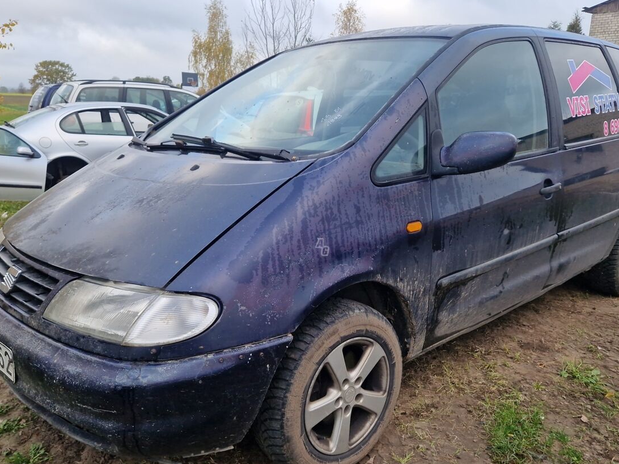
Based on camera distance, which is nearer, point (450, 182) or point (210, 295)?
point (210, 295)

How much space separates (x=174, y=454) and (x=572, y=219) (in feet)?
8.26

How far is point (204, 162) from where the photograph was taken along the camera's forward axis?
2.30 m

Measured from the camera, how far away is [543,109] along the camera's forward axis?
9.60ft

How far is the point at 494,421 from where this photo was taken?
2438mm

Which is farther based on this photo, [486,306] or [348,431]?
[486,306]

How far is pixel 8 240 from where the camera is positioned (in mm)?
2282

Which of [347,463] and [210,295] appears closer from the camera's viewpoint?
[210,295]

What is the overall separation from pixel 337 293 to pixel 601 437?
140 cm

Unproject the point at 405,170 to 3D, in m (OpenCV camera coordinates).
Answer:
(0.40, -0.25, 2.23)

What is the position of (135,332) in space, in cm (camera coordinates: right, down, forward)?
(-54, 31, 168)

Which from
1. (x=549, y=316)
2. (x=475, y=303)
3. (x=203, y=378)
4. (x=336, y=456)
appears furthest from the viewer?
(x=549, y=316)

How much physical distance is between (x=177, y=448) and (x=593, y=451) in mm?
1751

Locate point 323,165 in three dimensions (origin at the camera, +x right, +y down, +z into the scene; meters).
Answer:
(0.06, -0.25, 2.06)

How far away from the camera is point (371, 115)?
228cm

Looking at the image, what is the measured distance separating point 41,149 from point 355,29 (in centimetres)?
1887

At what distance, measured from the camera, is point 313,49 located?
3.08 metres

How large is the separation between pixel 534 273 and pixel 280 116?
162 centimetres

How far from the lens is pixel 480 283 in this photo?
102 inches

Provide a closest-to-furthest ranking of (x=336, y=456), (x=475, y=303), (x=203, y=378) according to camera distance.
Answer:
(x=203, y=378) → (x=336, y=456) → (x=475, y=303)

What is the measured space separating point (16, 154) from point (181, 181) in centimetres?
529

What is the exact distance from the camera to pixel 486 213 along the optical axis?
8.16ft

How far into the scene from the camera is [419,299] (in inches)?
90.7
